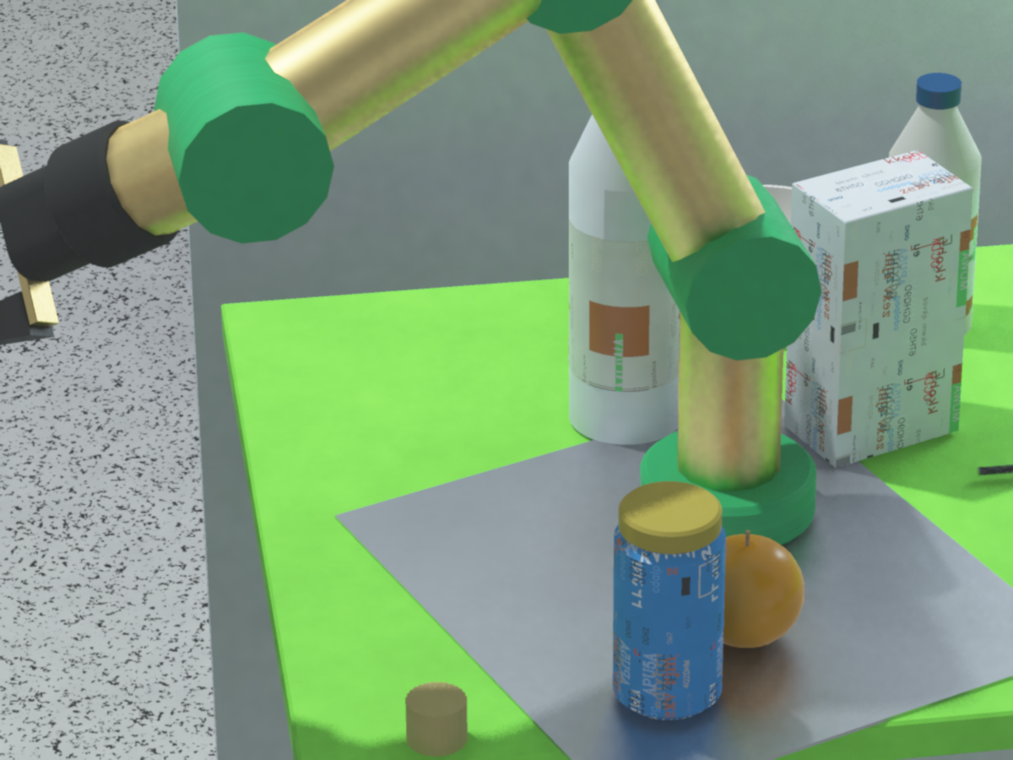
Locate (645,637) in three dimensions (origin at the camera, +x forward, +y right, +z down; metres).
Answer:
(2.252, 0.080, 0.149)

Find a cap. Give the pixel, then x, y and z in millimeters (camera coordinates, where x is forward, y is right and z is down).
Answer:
(436, 719), at (2245, -40, 195)

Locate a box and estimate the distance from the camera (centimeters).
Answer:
(880,307), 248.4 centimeters

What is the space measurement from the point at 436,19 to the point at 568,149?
0.753 m

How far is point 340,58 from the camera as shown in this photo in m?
2.149

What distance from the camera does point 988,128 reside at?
296.9 cm

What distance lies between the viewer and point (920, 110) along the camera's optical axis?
2613 millimetres

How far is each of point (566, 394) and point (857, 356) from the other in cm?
22.3

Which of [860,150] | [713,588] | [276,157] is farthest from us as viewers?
[860,150]

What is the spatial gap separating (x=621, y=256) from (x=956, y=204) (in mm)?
215

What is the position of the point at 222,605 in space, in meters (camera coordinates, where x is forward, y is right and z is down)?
(3.083, -0.224, 0.178)

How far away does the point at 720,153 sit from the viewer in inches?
91.65

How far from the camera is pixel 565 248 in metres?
2.968

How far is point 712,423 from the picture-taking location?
2.416 metres

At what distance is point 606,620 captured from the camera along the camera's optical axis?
237.6cm

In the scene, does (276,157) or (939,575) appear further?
(939,575)

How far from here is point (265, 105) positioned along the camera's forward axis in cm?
209.3

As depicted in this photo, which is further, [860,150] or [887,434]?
[860,150]

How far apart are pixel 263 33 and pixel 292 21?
0.89 inches
